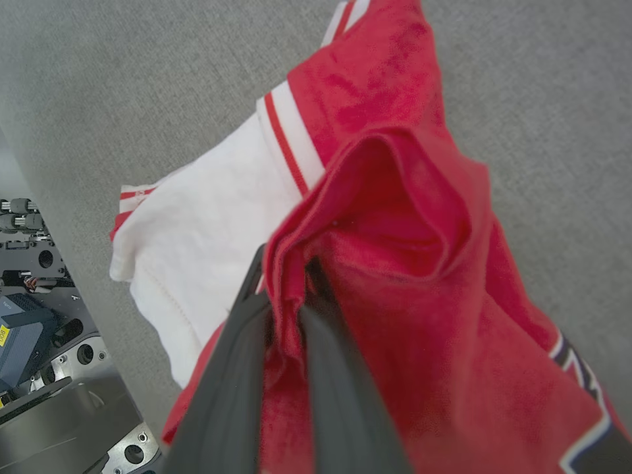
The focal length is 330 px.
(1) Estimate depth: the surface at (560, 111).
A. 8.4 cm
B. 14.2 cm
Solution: B
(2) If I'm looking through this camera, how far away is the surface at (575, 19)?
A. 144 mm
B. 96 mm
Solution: A
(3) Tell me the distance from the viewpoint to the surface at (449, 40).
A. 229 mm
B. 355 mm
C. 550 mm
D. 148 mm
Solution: D
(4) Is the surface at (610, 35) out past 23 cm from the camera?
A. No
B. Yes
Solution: A
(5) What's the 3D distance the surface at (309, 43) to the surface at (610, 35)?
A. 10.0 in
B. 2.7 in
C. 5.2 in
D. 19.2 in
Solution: C
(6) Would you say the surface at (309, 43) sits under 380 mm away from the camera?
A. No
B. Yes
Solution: B
